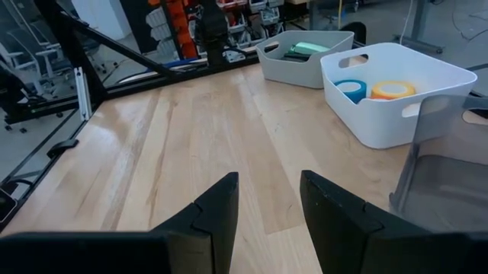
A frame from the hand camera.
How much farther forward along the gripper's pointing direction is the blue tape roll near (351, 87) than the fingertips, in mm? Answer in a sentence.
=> The axial distance from the jaws to the blue tape roll near (351, 87) is 352 millimeters.
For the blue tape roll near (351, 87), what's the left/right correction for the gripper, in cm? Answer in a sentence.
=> Laterally, the blue tape roll near (351, 87) lies away from the gripper tips by 18.3 centimeters to the right.
